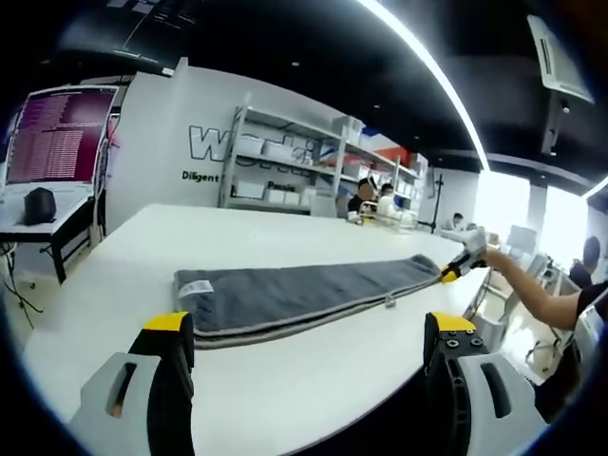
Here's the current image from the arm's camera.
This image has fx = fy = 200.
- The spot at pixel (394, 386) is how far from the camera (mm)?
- about 154 mm
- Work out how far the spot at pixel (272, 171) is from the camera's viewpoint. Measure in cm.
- about 298.4 cm
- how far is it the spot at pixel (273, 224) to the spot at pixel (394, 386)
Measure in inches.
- about 33.1 in
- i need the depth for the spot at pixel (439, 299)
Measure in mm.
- about 379 mm
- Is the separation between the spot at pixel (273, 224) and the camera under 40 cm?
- no
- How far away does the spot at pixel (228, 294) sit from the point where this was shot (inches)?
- about 10.9 in
